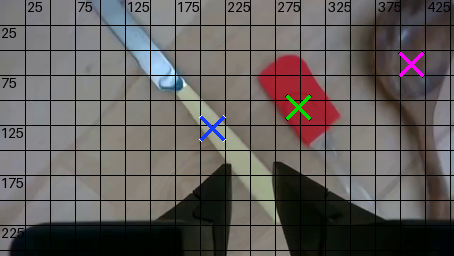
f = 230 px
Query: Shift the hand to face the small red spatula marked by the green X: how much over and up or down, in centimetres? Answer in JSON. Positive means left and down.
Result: {"left_cm": -3.6, "down_cm": -1.8}
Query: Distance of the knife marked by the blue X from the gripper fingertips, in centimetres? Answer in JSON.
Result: {"estimate_cm": 5.4}
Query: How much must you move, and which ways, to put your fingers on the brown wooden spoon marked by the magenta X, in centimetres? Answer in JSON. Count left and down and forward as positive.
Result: {"left_cm": -10.5, "down_cm": -4.6, "forward_cm": 5.4}
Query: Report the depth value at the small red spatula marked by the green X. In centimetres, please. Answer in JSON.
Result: {"estimate_cm": 15.2}
